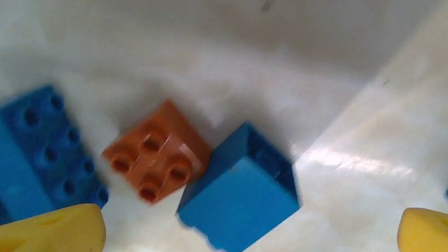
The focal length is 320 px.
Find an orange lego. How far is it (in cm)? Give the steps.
Pixel: (157, 161)
Endpoints: (129, 181), (194, 128)
Span in the image = sqrt((194 - 129)^2 + (181 - 128)^2) = 84 px
Physical span: about 3.5 cm
Depth = focal length * physical span / span in the image = 320 * 3.5 / 84 = 13.3 cm
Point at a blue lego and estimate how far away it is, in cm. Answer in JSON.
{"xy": [239, 189], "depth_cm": 12.0}
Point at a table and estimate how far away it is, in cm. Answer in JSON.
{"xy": [318, 30], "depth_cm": 12.9}
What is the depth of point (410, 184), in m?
0.152
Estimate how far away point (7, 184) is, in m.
0.121
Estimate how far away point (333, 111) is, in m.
0.141
